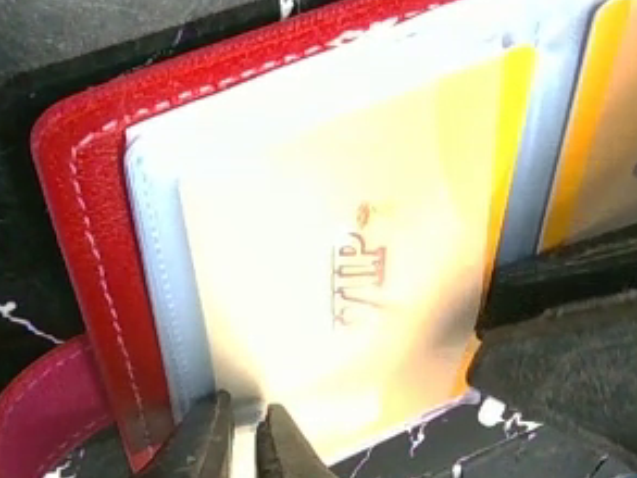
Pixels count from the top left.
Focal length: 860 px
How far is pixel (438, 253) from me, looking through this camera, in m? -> Around 0.143 m
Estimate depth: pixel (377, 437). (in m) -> Around 0.174 m
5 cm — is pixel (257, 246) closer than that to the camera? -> No
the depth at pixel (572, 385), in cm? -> Around 14.3 cm
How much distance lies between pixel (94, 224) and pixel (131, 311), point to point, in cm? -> Around 1.8 cm
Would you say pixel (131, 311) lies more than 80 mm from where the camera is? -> Yes
